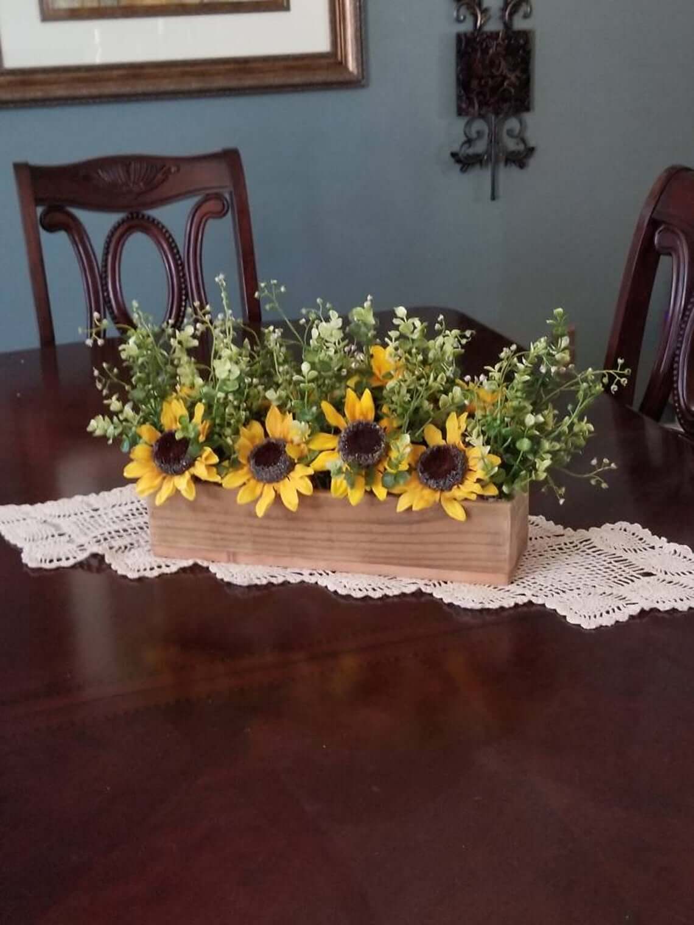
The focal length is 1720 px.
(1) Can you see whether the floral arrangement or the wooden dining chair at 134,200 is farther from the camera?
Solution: The wooden dining chair
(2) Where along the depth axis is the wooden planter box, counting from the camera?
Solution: About 6.3 ft
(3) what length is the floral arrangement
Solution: About 1.8 ft
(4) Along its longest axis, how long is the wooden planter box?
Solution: About 1.4 ft
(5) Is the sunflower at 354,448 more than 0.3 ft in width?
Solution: Yes
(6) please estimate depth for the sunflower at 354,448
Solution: About 6.1 ft
